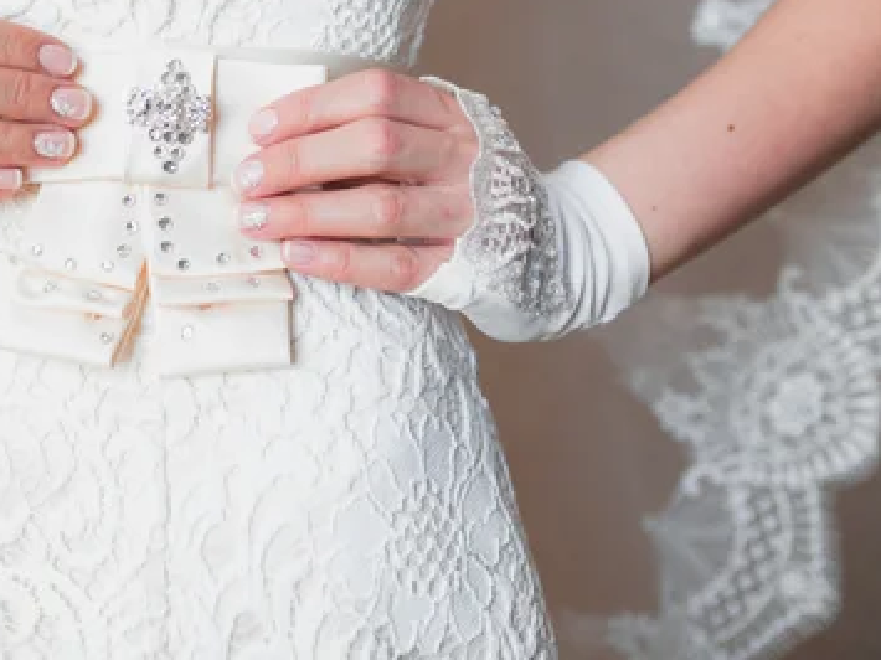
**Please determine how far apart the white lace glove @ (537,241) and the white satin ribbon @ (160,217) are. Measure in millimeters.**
138 mm

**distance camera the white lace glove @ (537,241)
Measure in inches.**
29.0 in

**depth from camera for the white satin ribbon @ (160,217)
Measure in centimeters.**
70.2 cm

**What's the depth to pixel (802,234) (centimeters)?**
87.4 cm

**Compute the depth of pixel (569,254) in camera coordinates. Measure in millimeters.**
754 mm

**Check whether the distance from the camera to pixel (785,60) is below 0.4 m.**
no

